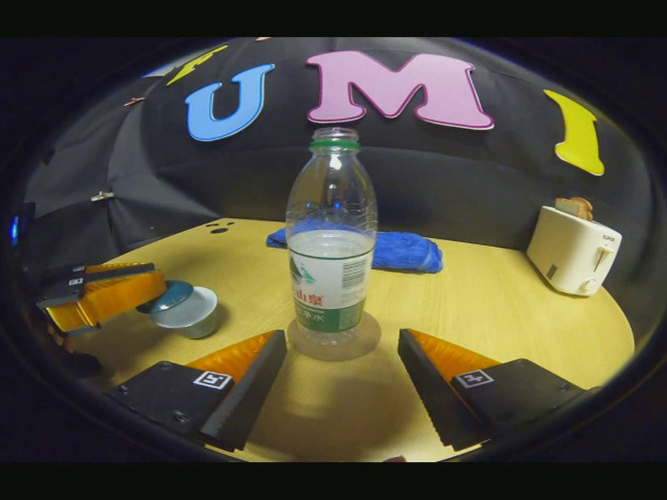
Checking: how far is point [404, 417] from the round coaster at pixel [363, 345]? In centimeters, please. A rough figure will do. 9 cm
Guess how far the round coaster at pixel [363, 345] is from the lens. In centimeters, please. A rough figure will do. 17 cm
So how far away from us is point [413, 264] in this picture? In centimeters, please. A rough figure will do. 29 cm
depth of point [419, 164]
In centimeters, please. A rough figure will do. 38 cm
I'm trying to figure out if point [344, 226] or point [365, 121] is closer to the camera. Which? Point [344, 226]
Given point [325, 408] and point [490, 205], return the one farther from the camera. Point [490, 205]
